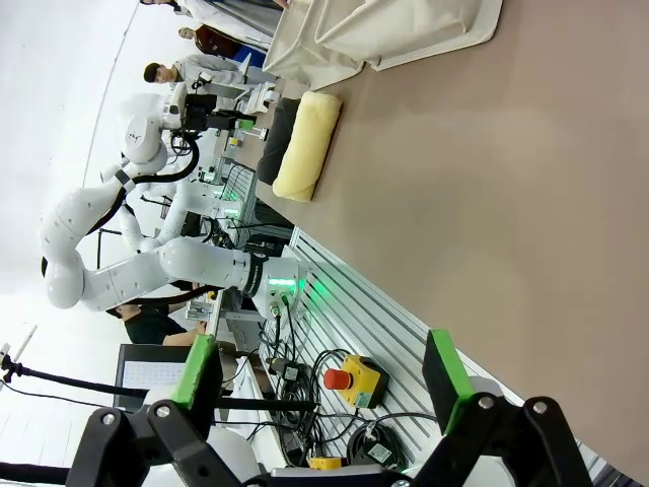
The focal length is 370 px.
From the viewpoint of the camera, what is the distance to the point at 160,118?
2.468 feet

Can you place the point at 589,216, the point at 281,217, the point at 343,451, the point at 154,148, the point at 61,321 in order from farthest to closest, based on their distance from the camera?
the point at 61,321, the point at 281,217, the point at 154,148, the point at 343,451, the point at 589,216

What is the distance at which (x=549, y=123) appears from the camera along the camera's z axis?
0.892ft

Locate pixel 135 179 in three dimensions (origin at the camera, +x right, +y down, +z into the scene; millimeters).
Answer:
(-462, -174, 814)

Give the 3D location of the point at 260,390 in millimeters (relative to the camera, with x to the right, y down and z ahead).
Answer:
(-210, 452, 1135)

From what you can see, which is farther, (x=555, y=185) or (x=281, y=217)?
(x=281, y=217)

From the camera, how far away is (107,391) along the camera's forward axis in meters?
0.587

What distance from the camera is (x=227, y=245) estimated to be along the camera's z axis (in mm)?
2120

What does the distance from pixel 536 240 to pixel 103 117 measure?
545.0 centimetres

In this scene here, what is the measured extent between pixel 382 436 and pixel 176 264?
0.633 meters

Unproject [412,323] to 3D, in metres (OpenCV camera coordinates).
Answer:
(0.149, 0.124, 0.614)

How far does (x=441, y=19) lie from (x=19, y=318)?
540.5 cm

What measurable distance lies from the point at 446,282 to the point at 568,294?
137 millimetres

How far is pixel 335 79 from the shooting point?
71.0 cm

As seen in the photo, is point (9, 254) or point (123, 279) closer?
point (123, 279)

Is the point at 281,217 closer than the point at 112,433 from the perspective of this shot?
No

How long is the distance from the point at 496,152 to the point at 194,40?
5.432 m

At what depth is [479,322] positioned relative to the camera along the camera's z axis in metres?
0.314

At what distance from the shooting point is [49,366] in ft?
10.519

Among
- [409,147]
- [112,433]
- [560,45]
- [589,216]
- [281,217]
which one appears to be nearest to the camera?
[112,433]

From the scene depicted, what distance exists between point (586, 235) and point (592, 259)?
19mm

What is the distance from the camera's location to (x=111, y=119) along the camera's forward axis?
4327mm

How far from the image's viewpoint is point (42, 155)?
392.6cm
